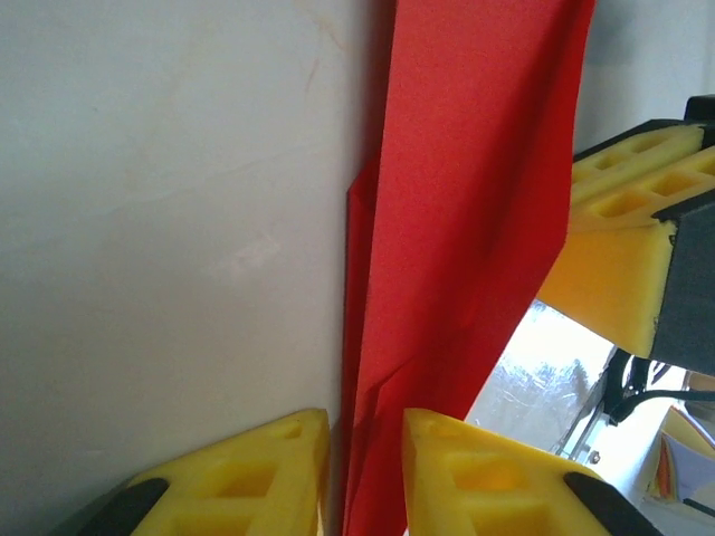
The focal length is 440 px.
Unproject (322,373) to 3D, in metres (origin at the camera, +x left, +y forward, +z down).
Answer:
(0.007, 0.092, 0.022)

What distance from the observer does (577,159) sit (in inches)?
5.85

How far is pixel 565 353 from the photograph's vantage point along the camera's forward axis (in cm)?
21.3

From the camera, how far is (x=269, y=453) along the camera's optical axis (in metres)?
0.07

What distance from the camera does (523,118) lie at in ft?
0.37

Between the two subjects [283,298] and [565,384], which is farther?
[565,384]

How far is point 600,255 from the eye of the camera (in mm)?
102

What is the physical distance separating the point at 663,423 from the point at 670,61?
0.60 metres

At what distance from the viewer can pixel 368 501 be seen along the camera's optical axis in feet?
0.35

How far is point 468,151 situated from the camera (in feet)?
0.34

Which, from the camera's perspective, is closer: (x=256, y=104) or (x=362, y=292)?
(x=256, y=104)

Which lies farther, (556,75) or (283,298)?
(556,75)

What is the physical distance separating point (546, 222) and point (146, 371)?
0.10m

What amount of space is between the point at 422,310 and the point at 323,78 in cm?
5.8

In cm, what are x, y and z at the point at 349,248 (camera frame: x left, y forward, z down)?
(0.2, 8.7, -0.4)

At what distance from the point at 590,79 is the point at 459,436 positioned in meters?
0.14

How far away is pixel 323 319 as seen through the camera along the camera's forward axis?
0.289 ft

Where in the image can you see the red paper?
[469, 223]
